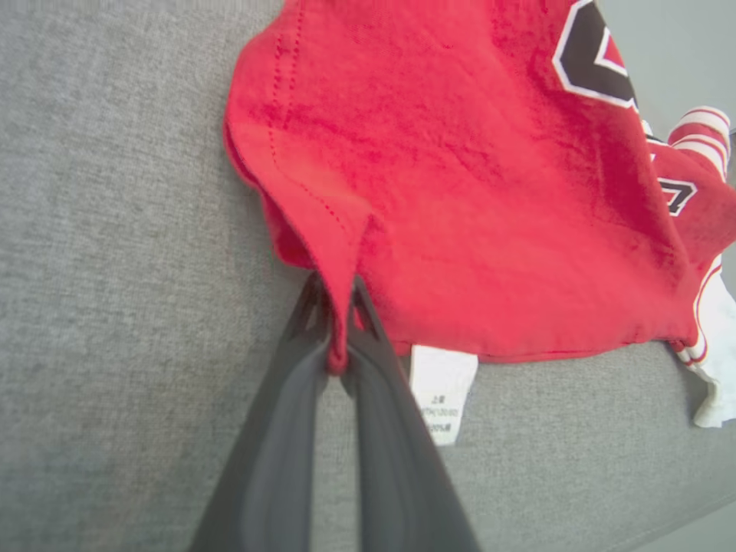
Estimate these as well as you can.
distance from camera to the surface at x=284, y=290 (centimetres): 11
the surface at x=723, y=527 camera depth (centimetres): 29
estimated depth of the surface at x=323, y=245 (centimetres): 9
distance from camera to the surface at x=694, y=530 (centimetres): 26
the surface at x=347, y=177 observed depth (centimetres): 13
